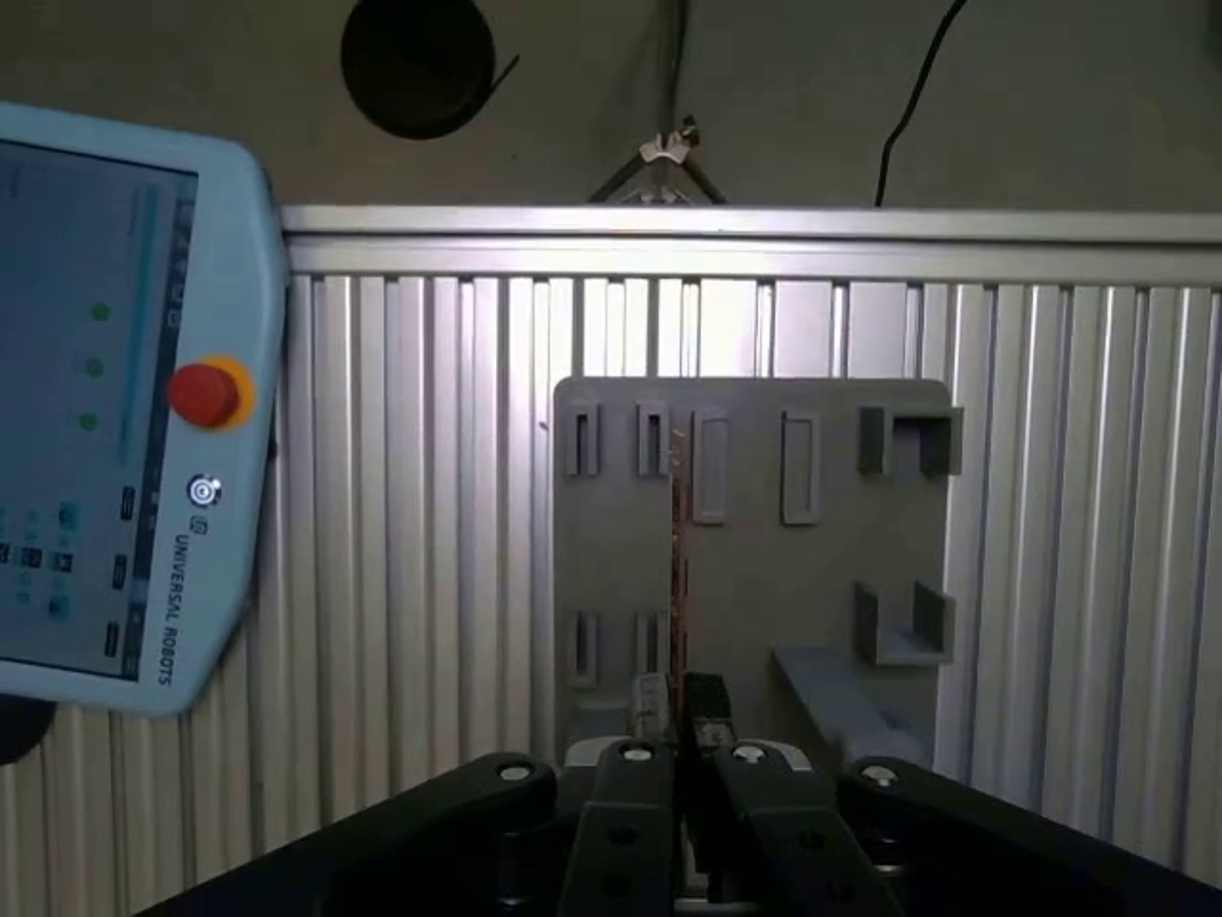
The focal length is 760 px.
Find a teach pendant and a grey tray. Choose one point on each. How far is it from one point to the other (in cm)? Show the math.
Teach pendant: at (115, 419), depth ≈ 37.4 cm
Grey tray: at (802, 575), depth ≈ 39.7 cm
Gap in the image plane ≈ 35.8 cm
Depth gap = 39.7 - 37.4 = 2.3 cm
Distance = √(gap in the image plane² + depth gap²) = √(35.8² + 2.3²) = 35.9 cm
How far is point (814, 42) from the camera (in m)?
1.160
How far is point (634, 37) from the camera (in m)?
1.170
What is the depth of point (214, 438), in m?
0.370
